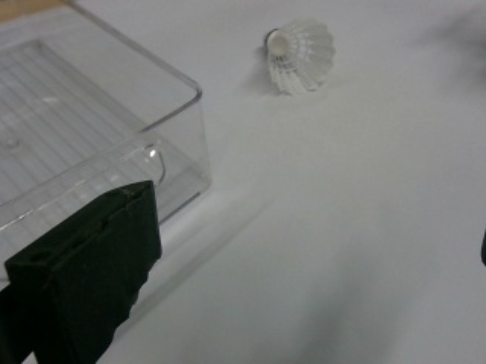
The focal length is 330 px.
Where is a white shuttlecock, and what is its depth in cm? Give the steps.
Position in the image: (299, 49)
Edges: (268, 61), (333, 51)
Size in the image = √((333 − 268)² + (61 − 51)²) = 66 px
Real size ≈ 6.0 cm
Distance = focal length × real size ÷ size in the image = 330 × 6.0 ÷ 66 = 30.0 cm
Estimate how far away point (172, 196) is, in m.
0.201
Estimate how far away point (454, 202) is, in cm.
24.2
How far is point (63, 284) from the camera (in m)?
0.056
